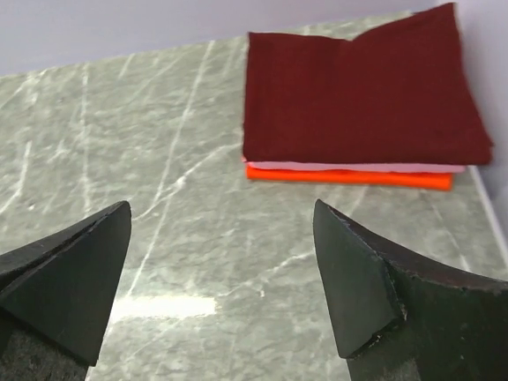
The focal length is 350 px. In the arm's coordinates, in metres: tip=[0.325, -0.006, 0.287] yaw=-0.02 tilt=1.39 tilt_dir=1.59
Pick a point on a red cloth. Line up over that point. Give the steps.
Red cloth: at (383, 96)
Spot straight below the gripper: (281, 303)
Gap right in the image ~ 0.141 m
Gap up in the image ~ 0.223 m
Image right, in the arm's axes = (cos(yaw), sin(yaw)) = (cos(-0.02), sin(-0.02)) = (1.000, -0.020)
Image up, in the arm's axes = (-sin(yaw), cos(yaw)) = (0.020, 1.000)
Move = gap right * image right + gap up * image up = 0.141 * (1.000, -0.020) + 0.223 * (0.020, 1.000) = (0.145, 0.220) m
Goal = tip + move = (0.325, -0.006) + (0.145, 0.220) = (0.470, 0.214) m
Length of the move = sqrt(0.145**2 + 0.220**2) = 0.263 m
Lined up before moving (within 0.02 m)? 0.263 >= 0.02, so no
